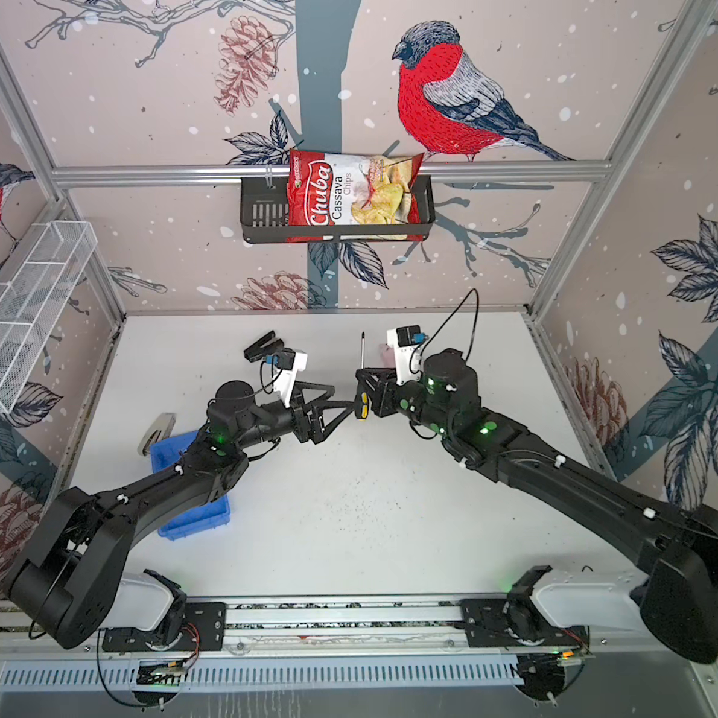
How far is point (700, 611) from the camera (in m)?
0.401
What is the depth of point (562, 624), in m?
0.611
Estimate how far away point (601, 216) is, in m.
1.008
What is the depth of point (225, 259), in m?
1.140
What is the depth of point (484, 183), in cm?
99.9
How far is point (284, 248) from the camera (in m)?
1.128
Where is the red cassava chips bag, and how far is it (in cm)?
(324, 189), 89.3 cm
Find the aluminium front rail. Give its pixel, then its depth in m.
(438, 627), 0.759 m
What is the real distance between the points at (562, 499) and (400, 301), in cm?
81.4
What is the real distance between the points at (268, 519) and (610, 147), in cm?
104.3
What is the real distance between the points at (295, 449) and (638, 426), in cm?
70.8
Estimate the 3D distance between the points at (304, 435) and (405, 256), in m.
0.665
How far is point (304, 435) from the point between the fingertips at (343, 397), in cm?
10.7
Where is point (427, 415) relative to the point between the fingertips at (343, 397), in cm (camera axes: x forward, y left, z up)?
-10.1, -11.6, -1.6
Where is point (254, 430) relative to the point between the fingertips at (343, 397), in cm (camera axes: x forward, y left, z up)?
-6.6, 14.4, -4.5
